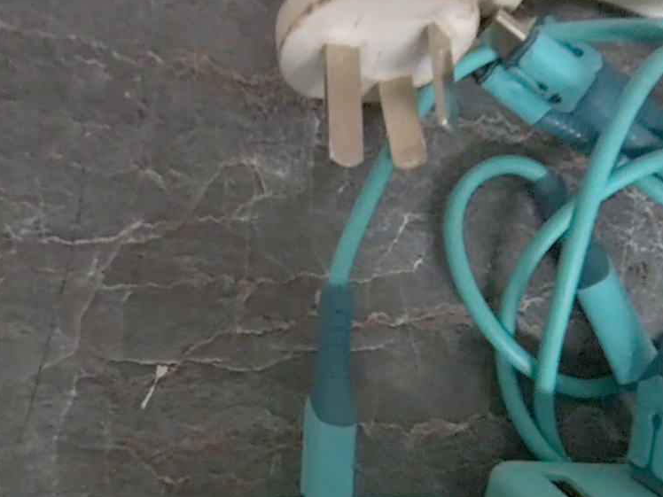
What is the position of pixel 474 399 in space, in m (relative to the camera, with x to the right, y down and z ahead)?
(0.029, 0.030, 0.124)

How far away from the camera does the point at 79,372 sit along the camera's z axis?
107 mm

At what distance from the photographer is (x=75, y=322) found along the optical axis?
0.352 feet

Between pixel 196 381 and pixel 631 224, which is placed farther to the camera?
pixel 631 224

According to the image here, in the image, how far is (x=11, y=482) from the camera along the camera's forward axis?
10.2cm

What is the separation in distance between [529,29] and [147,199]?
77 mm

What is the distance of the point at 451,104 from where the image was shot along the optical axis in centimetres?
10.0

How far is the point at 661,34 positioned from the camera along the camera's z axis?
0.132 metres

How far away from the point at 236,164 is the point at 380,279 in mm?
36

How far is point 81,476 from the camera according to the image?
105 mm

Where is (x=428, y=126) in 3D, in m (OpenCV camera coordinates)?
(0.019, -0.022, 0.126)

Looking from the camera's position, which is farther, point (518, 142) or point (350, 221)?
point (518, 142)

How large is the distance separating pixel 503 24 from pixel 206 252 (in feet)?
0.218

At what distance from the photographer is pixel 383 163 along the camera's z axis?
120 mm

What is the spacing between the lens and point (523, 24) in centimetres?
11.9

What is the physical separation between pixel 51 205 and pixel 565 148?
0.104 metres

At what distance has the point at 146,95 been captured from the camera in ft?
0.372

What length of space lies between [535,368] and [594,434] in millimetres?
26

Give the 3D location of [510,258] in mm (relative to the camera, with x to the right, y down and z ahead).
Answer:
(36, 3, 128)

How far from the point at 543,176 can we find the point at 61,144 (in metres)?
0.094

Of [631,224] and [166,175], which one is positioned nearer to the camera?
[166,175]
